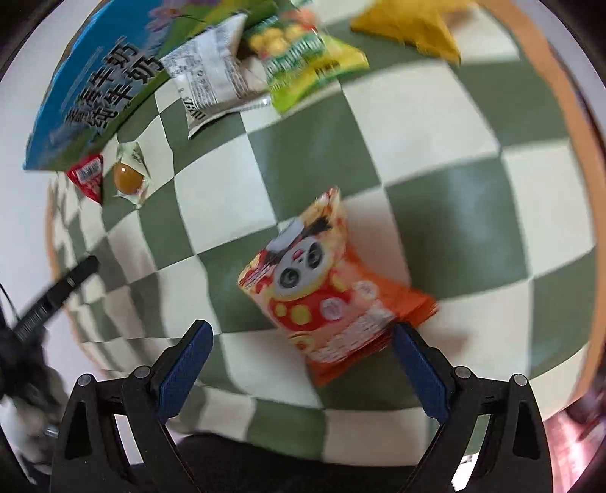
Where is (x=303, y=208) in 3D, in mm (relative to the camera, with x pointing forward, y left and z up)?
(142, -1, 30)

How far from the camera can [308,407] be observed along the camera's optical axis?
0.533 feet

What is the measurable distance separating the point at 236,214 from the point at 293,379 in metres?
0.129

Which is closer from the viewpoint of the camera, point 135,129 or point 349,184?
point 349,184

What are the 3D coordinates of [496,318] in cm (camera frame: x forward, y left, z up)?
(10.5, -12.1, -3.8)

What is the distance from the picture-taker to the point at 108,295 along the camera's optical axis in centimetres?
24.2

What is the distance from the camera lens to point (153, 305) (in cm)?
20.9

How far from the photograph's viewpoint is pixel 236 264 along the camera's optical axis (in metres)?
0.166

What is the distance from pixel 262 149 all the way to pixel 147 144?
0.129m

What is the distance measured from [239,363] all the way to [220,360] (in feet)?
0.070

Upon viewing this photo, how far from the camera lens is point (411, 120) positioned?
0.354 feet

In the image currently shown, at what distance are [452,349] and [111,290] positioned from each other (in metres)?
0.373

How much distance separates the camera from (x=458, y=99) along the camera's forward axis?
93 millimetres

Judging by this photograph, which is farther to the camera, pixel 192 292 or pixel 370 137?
pixel 192 292

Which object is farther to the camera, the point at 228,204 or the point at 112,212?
the point at 112,212

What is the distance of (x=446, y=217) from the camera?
0.367 feet

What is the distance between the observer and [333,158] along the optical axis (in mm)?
130

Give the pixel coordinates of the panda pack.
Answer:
(326,288)
